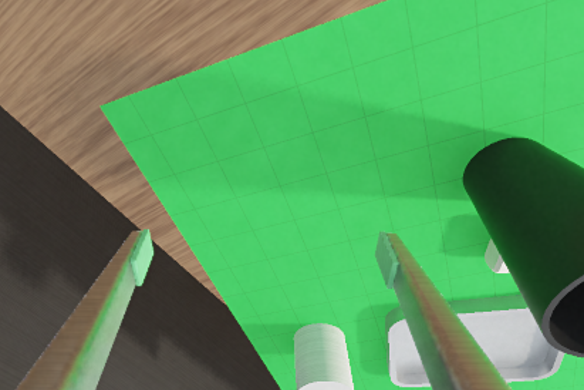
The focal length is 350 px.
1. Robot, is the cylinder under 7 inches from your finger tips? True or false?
False.
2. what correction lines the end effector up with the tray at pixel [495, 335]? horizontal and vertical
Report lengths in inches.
8.2 to the right, then 8.3 down
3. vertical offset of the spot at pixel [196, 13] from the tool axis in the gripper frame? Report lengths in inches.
2.3 up
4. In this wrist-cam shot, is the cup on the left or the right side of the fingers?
right
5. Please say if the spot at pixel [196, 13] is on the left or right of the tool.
left
